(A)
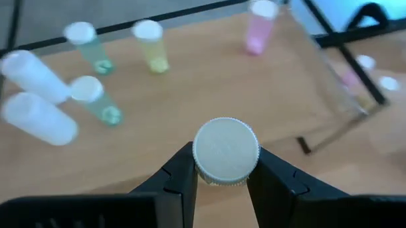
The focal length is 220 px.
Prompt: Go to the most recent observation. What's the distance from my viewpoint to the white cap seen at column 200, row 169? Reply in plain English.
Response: 8.6 centimeters or so.

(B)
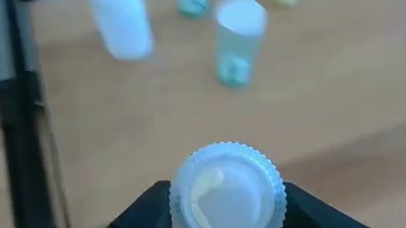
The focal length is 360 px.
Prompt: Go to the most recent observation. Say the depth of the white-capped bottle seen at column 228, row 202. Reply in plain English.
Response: Close to 9.3 centimeters.

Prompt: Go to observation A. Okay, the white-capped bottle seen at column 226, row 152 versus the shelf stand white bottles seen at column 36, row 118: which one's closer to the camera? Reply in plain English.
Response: The white-capped bottle sits closer.

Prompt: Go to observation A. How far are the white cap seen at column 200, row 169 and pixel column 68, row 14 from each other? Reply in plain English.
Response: 229.0 centimeters

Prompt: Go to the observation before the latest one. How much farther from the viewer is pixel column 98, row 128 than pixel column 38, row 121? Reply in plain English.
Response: About 5.1 centimeters.

